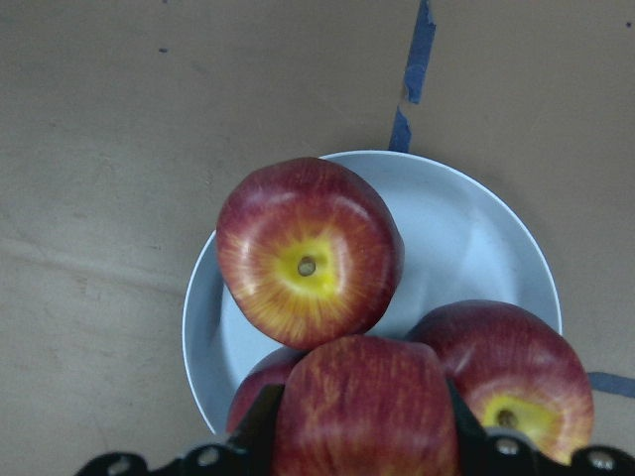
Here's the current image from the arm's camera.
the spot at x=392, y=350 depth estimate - 13.6 centimetres.
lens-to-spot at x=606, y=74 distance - 22.1 centimetres.
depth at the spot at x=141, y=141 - 24.1 centimetres.
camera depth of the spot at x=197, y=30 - 23.3 centimetres.
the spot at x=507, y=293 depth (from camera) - 23.3 centimetres.
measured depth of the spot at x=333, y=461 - 11.5 centimetres.
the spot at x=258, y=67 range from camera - 23.3 centimetres.
